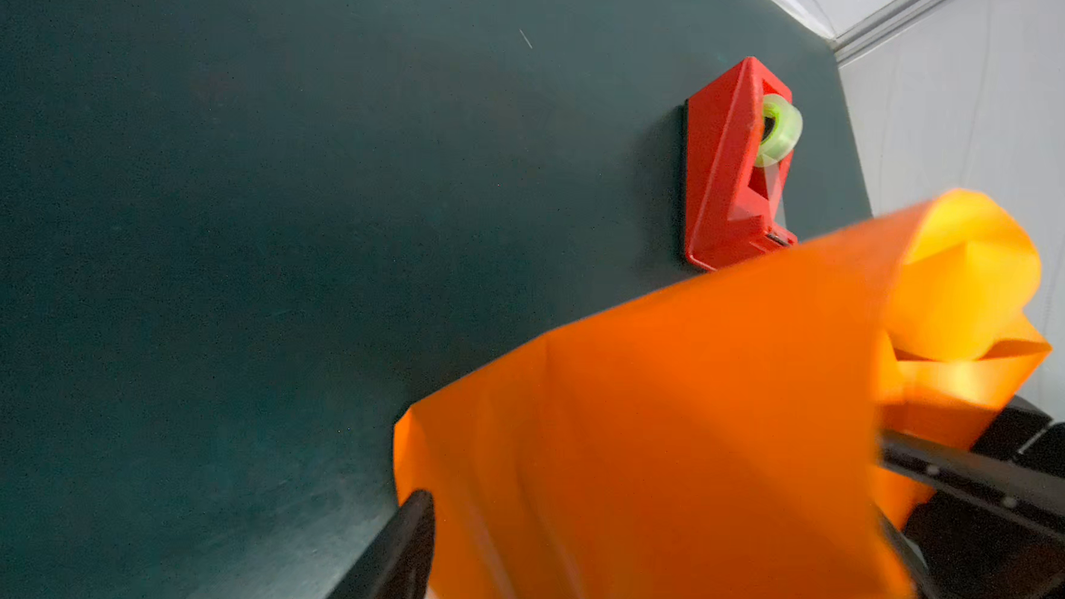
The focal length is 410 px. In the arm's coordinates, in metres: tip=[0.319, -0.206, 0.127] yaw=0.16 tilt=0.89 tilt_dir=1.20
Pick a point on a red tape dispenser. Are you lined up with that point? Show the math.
Red tape dispenser: at (743, 123)
Spot straight below the gripper: (420, 469)
Error right in the picture ≈ 0.216 m
Error up in the picture ≈ 0.215 m
Picture right, in the arm's axes = (cos(yaw), sin(yaw)) = (cos(0.16), sin(0.16)) = (0.987, 0.159)
Picture up, in the arm's axes = (-sin(yaw), cos(yaw)) = (-0.159, 0.987)
Move = error right * picture right + error up * picture up = 0.216 * (0.987, 0.159) + 0.215 * (-0.159, 0.987) = (0.179, 0.247) m
Goal = tip + move = (0.319, -0.206) + (0.179, 0.247) = (0.498, 0.041) m
Distance to move = sqrt(0.179^2 + 0.247^2) = 0.305 m
Lined up (within 0.02 m)? 0.305 >= 0.02, so no
